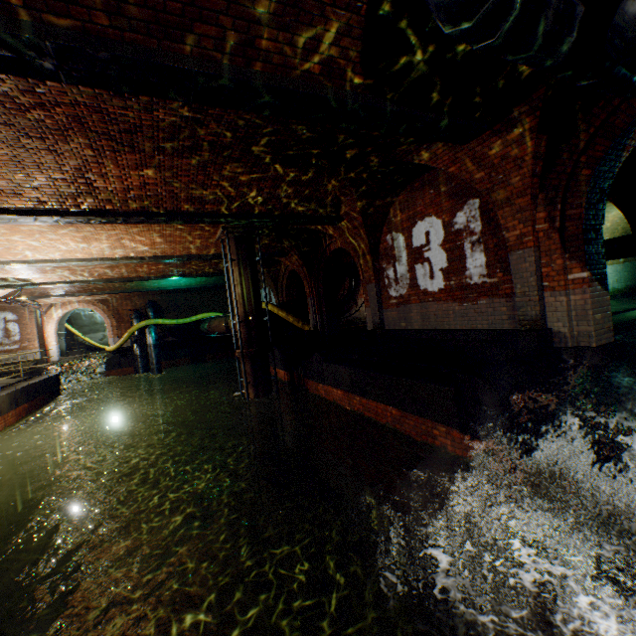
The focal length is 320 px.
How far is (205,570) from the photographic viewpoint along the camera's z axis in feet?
29.5

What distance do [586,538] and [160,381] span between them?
71.1 feet

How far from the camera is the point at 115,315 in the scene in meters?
24.2

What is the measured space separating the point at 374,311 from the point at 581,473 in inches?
283

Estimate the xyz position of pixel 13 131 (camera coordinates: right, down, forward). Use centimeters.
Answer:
(-453, -277, 473)

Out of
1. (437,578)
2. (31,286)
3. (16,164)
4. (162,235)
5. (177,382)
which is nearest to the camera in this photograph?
(16,164)

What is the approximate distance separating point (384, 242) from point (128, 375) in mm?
20904

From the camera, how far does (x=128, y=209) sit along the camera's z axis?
7.39 m

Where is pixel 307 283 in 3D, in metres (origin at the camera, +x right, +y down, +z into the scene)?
(-0.49, -1.63, 15.08)

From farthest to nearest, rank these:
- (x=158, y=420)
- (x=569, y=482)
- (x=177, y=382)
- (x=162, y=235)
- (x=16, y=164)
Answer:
(x=177, y=382)
(x=158, y=420)
(x=162, y=235)
(x=16, y=164)
(x=569, y=482)

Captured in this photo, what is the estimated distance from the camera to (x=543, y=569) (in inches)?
171

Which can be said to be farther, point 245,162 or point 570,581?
point 245,162

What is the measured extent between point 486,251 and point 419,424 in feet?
13.1

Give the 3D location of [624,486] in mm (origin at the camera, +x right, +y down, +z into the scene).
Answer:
(3457, 1899, 3586)

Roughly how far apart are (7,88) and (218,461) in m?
15.5

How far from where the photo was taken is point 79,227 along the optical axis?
9008 millimetres

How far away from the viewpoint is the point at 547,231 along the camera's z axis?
5.75 meters

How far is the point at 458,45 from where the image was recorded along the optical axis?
3.95 metres

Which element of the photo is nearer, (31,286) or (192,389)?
(31,286)

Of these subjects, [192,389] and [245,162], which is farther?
[192,389]

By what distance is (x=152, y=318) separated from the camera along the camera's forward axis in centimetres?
2414

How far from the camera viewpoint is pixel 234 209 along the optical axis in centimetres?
831

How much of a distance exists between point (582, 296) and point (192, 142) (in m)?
7.30
